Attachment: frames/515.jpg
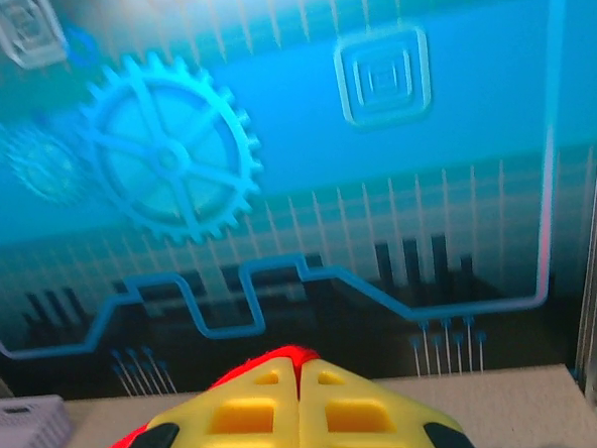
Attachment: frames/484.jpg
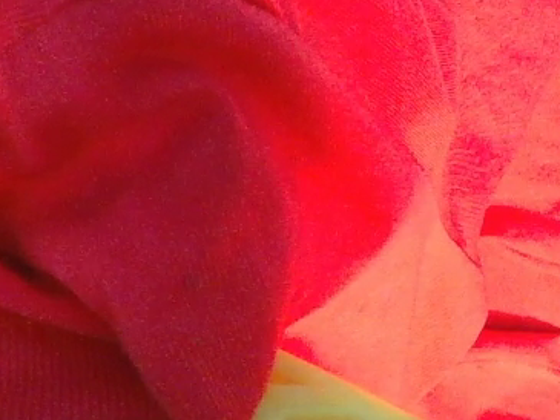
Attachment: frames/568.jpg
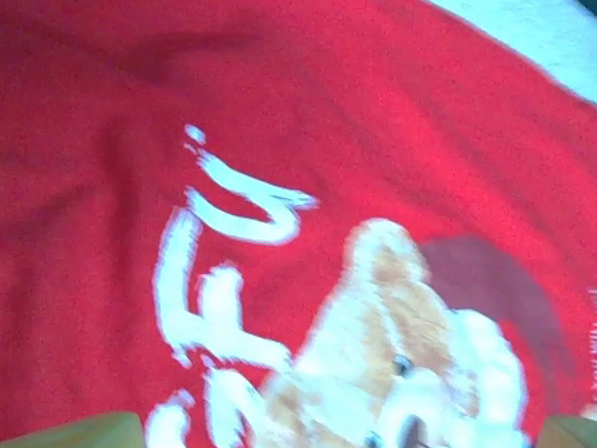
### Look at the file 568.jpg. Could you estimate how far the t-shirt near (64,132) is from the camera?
17.9cm

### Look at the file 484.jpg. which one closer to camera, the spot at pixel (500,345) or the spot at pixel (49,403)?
The spot at pixel (49,403)

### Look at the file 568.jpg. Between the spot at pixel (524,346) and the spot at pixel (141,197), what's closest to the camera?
The spot at pixel (141,197)

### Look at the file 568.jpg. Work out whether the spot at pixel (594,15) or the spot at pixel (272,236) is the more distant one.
The spot at pixel (594,15)

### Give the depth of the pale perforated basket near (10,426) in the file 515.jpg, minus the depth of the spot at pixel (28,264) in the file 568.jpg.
65.9cm

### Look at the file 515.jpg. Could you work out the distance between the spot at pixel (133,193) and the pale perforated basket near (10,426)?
63.2cm

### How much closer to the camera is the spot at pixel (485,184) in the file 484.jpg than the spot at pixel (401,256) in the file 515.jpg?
40.1cm

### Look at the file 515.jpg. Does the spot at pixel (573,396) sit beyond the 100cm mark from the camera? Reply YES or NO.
NO

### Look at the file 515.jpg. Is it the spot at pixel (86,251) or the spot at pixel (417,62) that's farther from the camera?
The spot at pixel (86,251)

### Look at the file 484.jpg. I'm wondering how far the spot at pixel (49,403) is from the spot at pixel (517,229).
20.6cm

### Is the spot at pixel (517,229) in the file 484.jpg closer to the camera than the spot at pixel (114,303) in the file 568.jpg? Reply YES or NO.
NO

